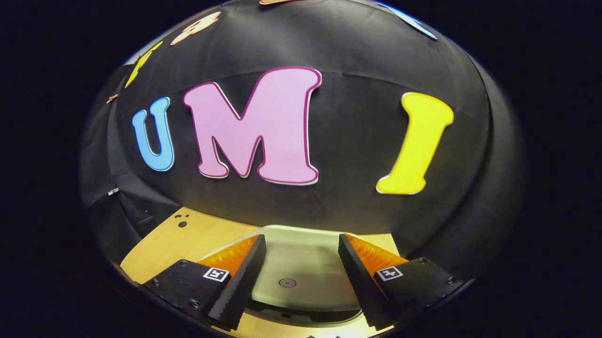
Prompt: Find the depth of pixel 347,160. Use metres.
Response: 0.319 m, roughly.

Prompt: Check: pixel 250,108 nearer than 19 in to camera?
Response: yes

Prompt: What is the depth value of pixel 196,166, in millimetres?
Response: I'd estimate 393 mm.

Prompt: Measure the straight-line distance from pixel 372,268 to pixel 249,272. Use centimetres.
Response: It's about 8.4 cm.

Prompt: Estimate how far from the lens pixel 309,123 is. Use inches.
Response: Around 11.2 in.

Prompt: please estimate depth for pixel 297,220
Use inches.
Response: The camera is 18.6 in from pixel 297,220.

